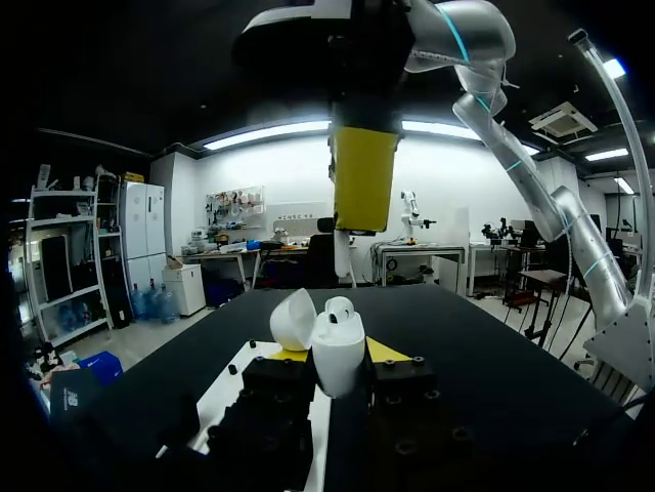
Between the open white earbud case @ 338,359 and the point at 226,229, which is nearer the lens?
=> the open white earbud case @ 338,359
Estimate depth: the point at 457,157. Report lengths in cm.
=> 290.9 cm
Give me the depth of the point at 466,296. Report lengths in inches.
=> 106.7 in
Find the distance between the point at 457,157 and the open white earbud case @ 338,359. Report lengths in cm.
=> 379.3 cm
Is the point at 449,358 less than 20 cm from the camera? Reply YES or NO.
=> NO
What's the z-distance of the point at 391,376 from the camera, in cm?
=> 7.8 cm
